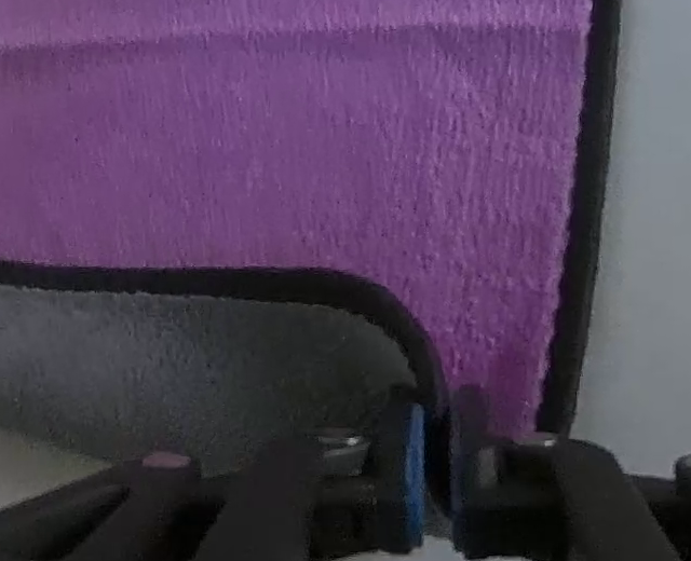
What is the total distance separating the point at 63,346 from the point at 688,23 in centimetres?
20.2

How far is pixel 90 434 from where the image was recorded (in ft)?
0.699

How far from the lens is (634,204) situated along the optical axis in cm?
18.9

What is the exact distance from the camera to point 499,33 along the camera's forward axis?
0.215m

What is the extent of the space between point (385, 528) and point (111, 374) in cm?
13.9

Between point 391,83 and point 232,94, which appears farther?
point 232,94

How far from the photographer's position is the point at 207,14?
262mm

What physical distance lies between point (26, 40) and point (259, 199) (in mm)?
147

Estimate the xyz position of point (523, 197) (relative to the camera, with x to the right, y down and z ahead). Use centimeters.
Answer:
(4.4, -2.1, 19.7)

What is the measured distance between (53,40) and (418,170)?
0.170 m

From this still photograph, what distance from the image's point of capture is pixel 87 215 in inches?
9.98

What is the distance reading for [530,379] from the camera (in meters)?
0.183

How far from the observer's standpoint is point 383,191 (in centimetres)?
21.3

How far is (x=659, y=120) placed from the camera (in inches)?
7.60

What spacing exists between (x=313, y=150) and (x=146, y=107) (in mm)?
69

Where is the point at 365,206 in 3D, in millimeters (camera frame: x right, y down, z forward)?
(5, -20, 214)

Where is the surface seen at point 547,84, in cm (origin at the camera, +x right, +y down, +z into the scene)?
(5.4, -5.2, 20.4)

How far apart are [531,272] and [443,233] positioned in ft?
0.084

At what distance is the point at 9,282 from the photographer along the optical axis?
0.822 ft

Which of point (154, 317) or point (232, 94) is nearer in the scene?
point (154, 317)
